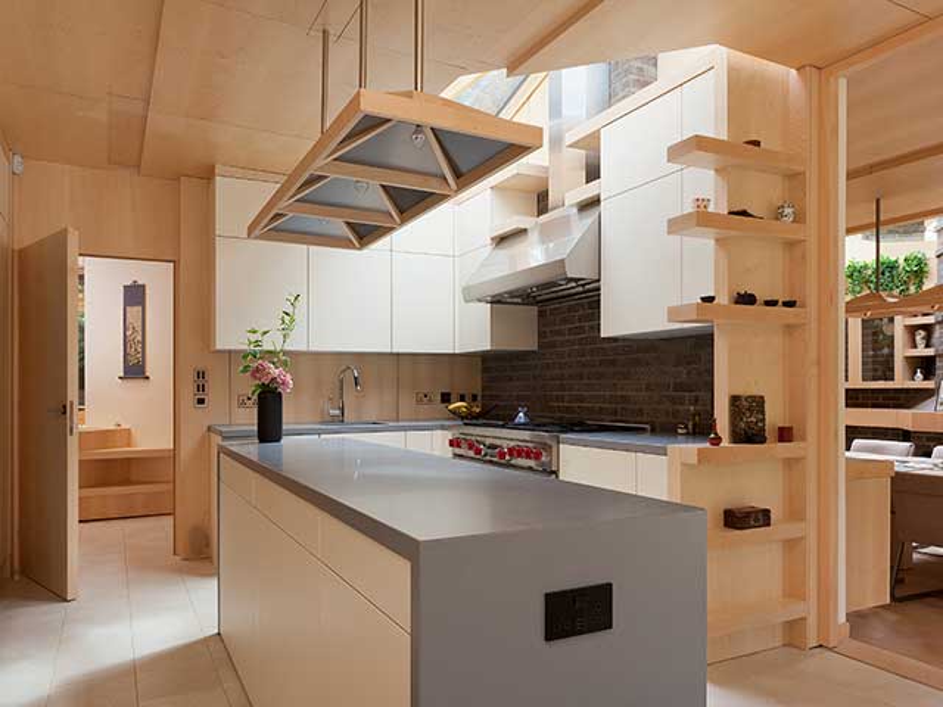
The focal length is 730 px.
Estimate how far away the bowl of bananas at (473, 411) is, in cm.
532.8
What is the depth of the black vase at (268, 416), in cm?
336.5
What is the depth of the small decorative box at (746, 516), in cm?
305.7
